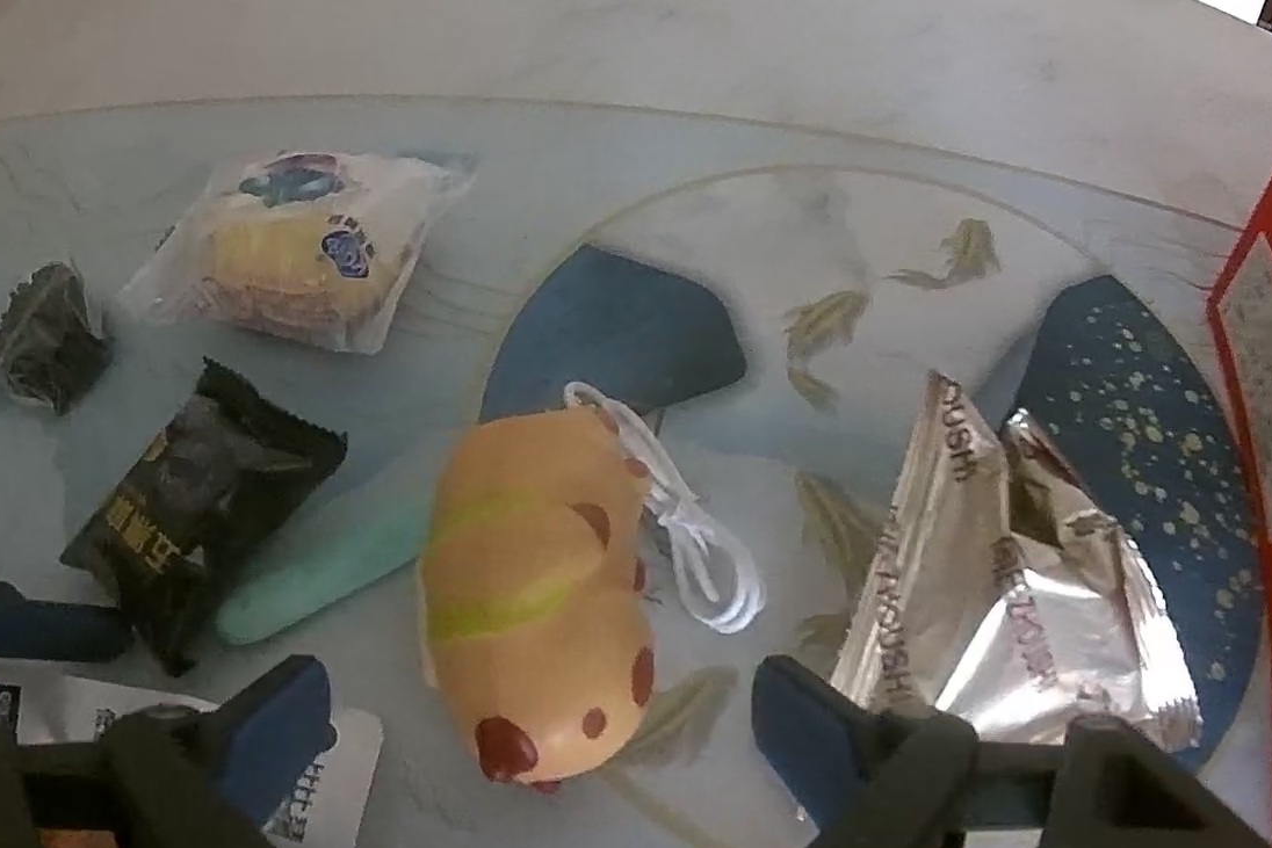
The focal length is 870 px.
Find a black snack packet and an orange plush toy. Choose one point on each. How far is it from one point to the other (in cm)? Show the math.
Black snack packet: at (204, 516), depth ≈ 19.7 cm
Orange plush toy: at (536, 591), depth ≈ 16.4 cm
Gap across the image ≈ 8.1 cm
Depth gap = 19.7 − 16.4 = 3.3 cm
Distance = √(gap across the image² + depth gap²) = √(8.1² + 3.3²) = 8.7 cm
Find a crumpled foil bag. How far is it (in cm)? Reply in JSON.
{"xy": [1006, 591], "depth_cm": 15.4}
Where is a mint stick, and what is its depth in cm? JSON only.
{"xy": [319, 577], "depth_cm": 21.4}
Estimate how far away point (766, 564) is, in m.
0.213
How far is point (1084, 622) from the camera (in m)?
0.156
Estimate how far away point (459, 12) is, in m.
0.383
